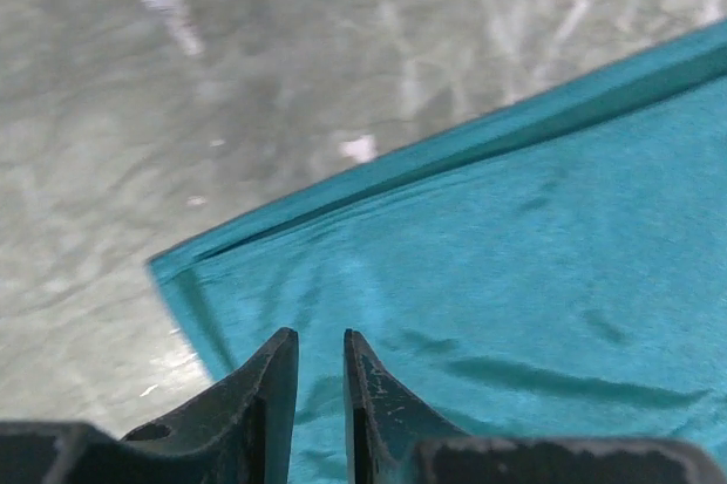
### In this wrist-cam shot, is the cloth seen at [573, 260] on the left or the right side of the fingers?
Right

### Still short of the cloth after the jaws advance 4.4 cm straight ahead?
Yes

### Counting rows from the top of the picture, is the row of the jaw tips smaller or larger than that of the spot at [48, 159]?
Larger

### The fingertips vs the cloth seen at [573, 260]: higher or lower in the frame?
Lower

